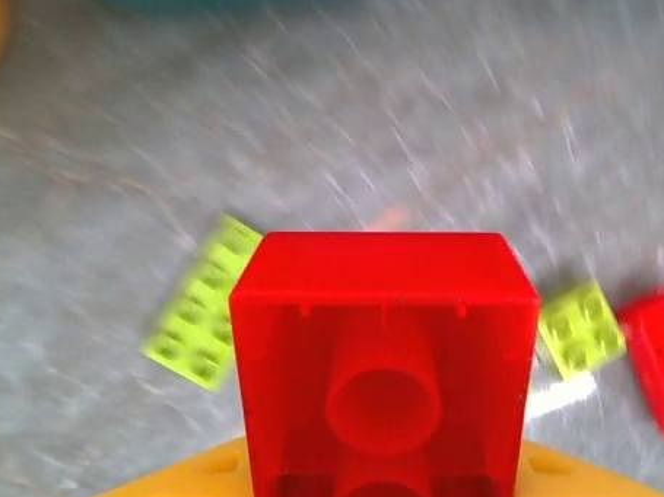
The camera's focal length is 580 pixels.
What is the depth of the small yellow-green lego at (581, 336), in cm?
24.6
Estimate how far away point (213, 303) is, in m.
0.224
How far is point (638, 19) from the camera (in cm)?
25.6
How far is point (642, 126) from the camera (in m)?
0.260
